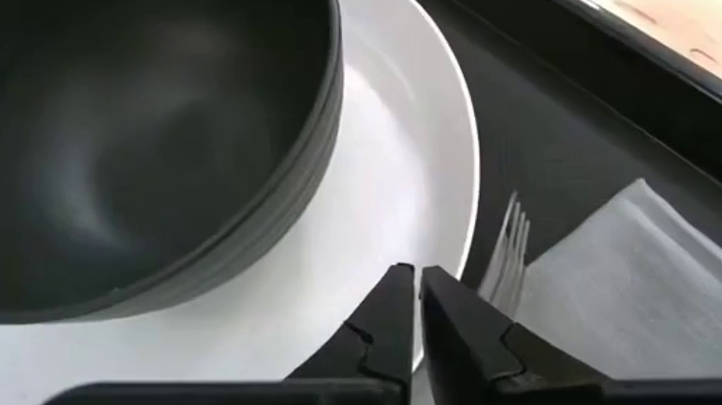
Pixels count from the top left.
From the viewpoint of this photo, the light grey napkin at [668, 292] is 148 millimetres away.
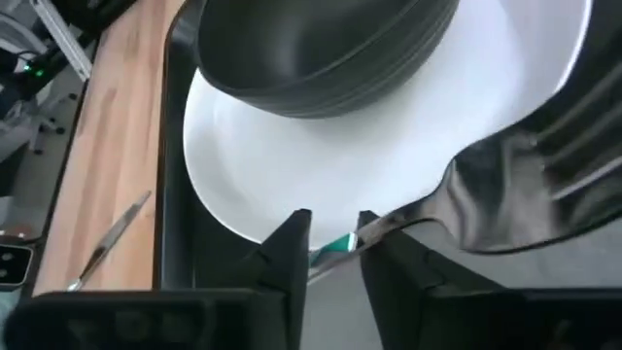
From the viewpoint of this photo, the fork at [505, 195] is 90 millimetres away.
